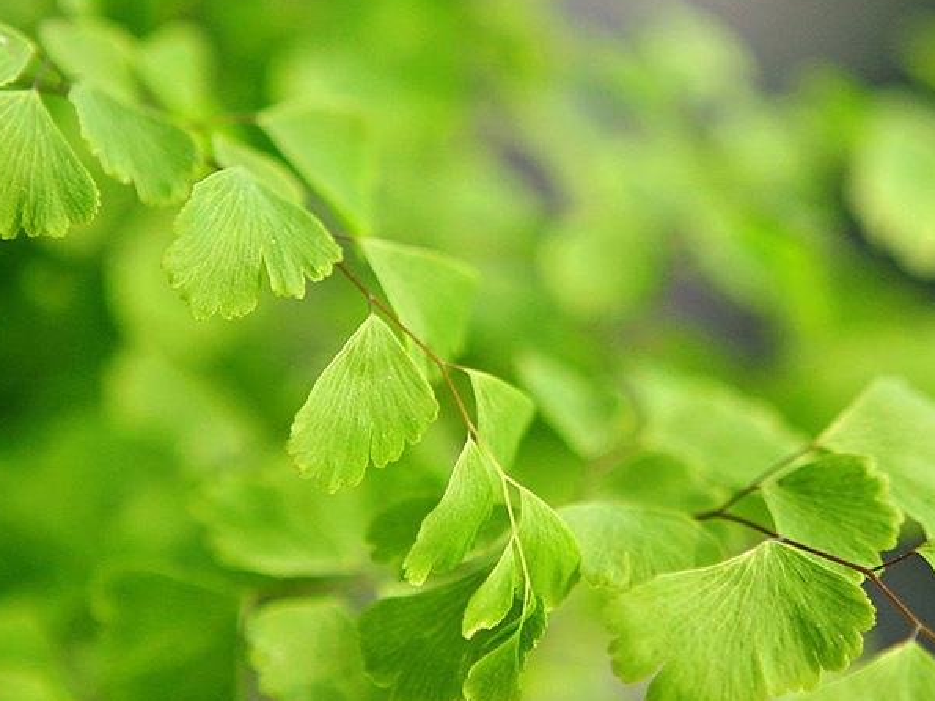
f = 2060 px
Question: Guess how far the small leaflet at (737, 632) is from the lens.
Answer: Depth: 4.3 in.

